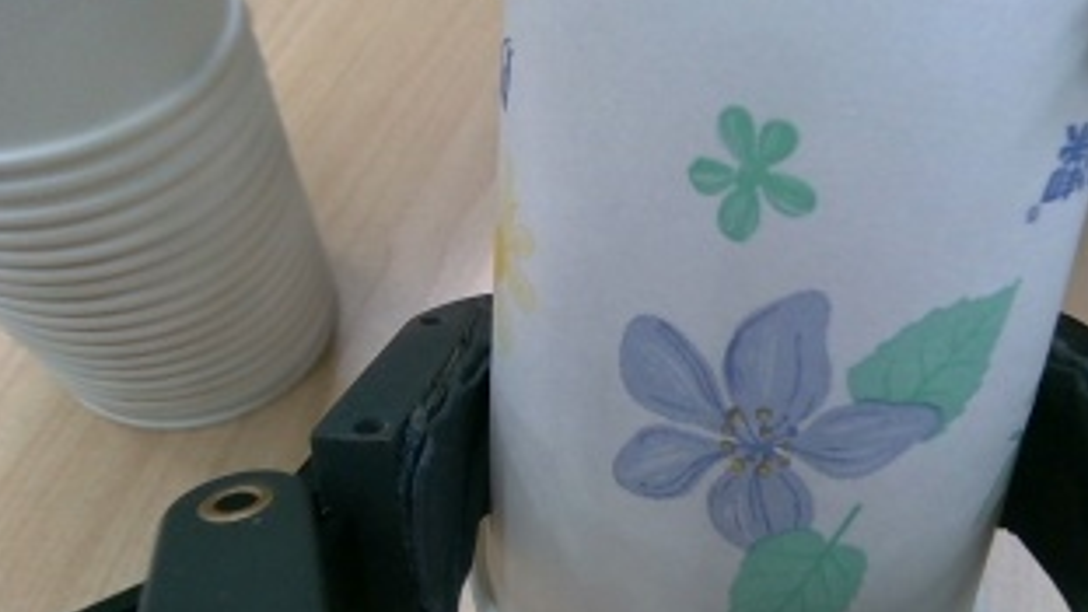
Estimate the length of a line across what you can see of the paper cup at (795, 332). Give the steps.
Actual span: about 5.3 cm
Opposite edges: (497, 318), (1045, 345)
Span in pixels = sqrt((1045 - 497)^2 + (345 - 318)^2) = 549 px
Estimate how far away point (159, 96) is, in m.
0.12
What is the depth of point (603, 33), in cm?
5.8
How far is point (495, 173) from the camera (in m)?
0.25
